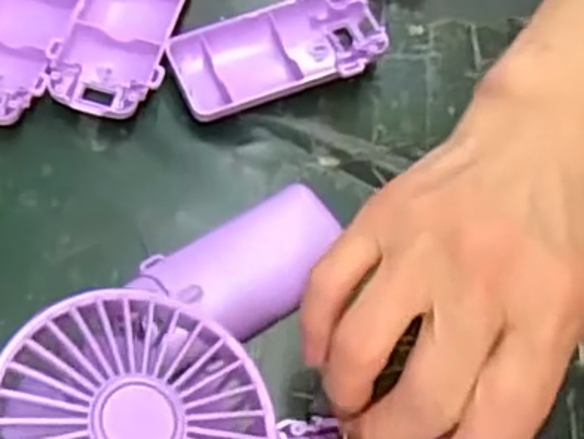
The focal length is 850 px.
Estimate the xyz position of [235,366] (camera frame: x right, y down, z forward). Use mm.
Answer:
(-18, 45, 261)

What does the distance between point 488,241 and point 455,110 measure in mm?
153

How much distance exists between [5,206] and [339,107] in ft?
0.501

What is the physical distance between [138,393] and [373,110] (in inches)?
7.52

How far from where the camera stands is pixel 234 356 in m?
0.263

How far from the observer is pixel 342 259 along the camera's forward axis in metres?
0.268

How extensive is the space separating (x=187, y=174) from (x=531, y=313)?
0.169m

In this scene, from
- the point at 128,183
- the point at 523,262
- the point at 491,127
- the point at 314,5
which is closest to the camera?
the point at 523,262

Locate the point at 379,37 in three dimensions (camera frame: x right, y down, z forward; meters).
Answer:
(0.038, -0.080, 0.383)

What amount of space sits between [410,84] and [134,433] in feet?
0.731

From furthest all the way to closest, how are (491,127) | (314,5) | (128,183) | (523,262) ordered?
(314,5)
(128,183)
(491,127)
(523,262)

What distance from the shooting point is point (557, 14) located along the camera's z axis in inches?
11.81

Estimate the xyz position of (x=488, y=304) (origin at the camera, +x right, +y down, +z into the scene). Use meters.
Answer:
(0.054, 0.024, 0.246)

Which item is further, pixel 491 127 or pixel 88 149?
pixel 88 149

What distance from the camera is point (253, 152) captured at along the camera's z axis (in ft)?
1.211

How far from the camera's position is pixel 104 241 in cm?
34.6

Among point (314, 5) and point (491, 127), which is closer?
point (491, 127)

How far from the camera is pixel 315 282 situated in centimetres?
26.9

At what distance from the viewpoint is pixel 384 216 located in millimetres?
267

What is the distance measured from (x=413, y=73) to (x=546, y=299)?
17.8 cm

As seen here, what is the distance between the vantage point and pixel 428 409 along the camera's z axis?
25.1 centimetres

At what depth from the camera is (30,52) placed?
1.233 ft

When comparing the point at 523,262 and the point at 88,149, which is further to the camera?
the point at 88,149
